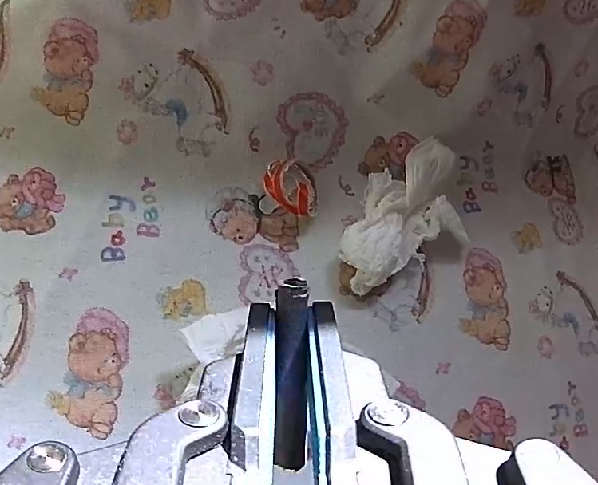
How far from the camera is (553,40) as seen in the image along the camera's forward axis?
20.3cm

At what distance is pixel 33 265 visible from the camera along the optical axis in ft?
0.585

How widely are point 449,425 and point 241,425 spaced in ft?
0.429

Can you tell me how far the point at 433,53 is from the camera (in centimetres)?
20.1

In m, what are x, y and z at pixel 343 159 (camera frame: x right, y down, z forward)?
(0.021, -0.038, 0.227)

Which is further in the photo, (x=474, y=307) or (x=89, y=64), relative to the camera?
(x=474, y=307)

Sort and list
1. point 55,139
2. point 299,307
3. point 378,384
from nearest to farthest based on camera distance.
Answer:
point 378,384 < point 299,307 < point 55,139

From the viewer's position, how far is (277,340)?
0.377ft

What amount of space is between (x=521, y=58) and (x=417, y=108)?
0.194 ft

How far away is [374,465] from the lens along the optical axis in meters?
0.077

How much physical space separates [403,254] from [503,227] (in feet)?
0.219

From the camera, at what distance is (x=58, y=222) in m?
0.188

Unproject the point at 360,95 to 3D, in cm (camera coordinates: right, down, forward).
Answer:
(2.8, -6.6, 21.4)

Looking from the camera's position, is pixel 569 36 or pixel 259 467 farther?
pixel 569 36

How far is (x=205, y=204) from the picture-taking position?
0.207 meters

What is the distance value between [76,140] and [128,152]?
0.081 ft

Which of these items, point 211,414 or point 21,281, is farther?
point 21,281

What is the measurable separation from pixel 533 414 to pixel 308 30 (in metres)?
0.196

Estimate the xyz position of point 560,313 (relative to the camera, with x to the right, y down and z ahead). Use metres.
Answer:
(0.130, 0.038, 0.219)

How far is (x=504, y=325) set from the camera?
210 mm

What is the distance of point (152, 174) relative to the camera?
0.205 meters

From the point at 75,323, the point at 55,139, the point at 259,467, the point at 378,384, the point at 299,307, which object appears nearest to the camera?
the point at 259,467

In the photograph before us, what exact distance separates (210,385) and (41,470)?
38 millimetres
